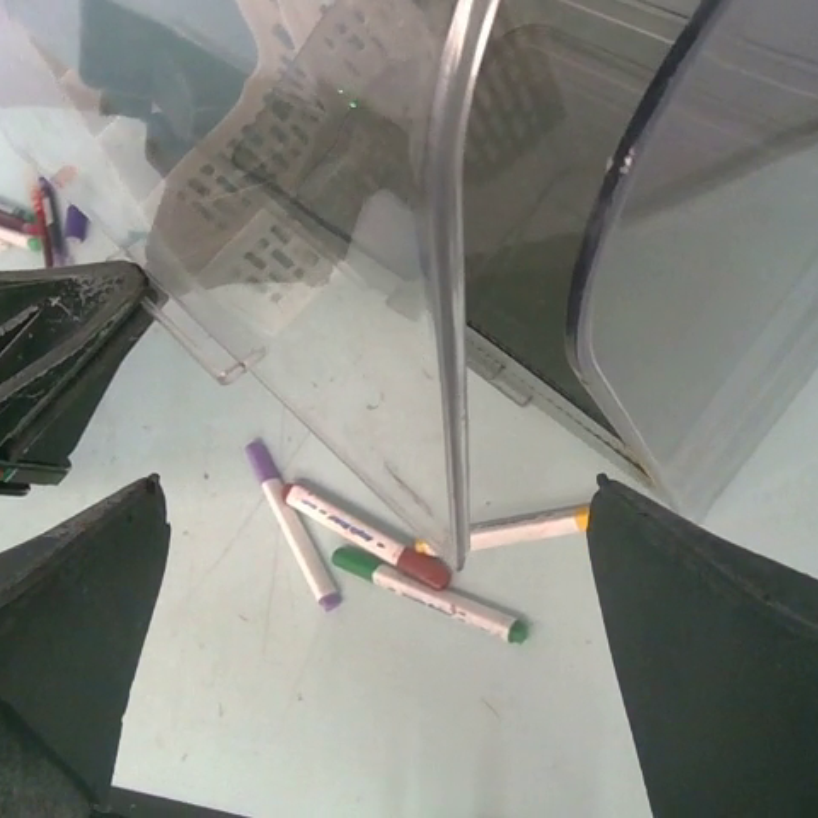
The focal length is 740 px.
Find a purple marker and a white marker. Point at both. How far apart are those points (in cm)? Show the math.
Purple marker: at (305, 553), depth: about 45.3 cm
White marker: at (416, 566), depth: about 41.6 cm
Difference in the image plane: about 6.7 cm
Depth difference = 45.3 - 41.6 = 3.7 cm
Total distance = sqrt(difference in the image plane^2 + depth difference^2) = sqrt(6.7^2 + 3.7^2) = 7.7 cm
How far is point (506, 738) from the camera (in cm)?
38.5
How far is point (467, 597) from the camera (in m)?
0.410
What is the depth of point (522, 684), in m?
0.388
